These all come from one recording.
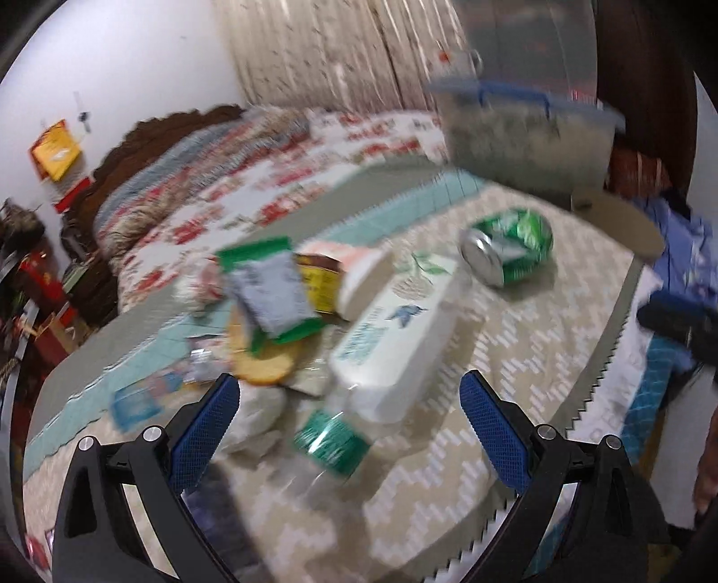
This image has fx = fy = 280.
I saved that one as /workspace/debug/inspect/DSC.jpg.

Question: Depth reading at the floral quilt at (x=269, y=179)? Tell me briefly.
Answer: Estimated at 37.3 inches.

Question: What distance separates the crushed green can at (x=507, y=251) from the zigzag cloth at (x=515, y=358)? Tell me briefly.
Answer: Approximately 3.7 inches.

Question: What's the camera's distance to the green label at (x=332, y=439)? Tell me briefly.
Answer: 5.4 inches or so.

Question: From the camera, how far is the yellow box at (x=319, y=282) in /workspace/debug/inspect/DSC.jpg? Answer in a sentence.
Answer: The camera is 9.2 inches from the yellow box at (x=319, y=282) in /workspace/debug/inspect/DSC.jpg.

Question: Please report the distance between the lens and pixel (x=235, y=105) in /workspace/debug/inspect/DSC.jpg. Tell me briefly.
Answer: 70.9 inches or so.

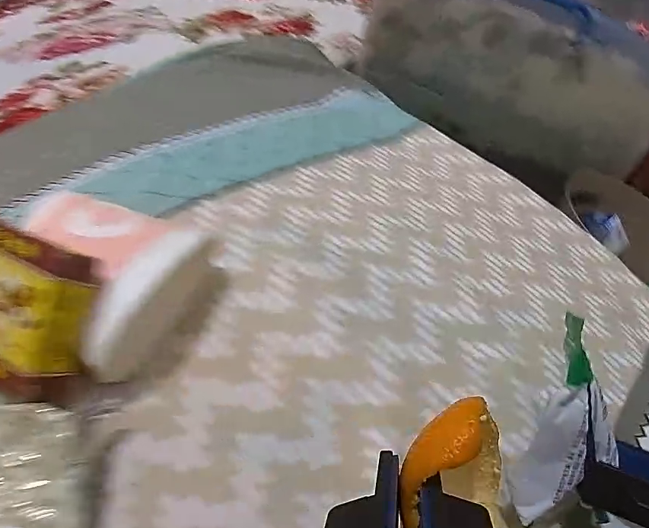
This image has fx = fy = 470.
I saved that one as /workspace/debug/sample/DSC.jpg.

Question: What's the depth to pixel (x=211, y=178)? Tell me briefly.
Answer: Approximately 12.7 inches.

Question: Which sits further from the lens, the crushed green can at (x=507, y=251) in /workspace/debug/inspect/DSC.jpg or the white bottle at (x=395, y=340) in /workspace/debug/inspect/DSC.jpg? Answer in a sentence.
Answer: It would be the crushed green can.

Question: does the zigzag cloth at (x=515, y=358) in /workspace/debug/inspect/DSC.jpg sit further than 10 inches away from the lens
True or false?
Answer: false

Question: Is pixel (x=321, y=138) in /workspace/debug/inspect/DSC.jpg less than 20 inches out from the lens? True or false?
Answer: false

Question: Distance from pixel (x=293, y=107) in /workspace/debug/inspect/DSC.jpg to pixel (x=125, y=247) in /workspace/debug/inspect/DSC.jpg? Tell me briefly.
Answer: approx 57.2 inches

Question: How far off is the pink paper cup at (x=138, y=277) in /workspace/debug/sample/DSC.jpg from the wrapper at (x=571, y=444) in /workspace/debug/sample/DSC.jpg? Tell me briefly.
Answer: About 7.1 inches, straight-line.

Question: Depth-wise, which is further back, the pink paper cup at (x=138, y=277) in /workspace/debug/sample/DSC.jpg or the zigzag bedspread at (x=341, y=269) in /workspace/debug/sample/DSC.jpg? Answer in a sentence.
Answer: That's the zigzag bedspread.

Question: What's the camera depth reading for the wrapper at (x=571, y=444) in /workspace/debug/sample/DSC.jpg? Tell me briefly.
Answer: Looks like 5.5 inches.

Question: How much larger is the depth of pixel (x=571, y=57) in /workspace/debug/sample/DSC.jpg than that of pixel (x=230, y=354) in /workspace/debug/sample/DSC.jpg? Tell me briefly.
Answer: About 9.5 inches.

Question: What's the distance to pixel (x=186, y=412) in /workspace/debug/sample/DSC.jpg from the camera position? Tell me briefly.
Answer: Depth: 7.4 inches.

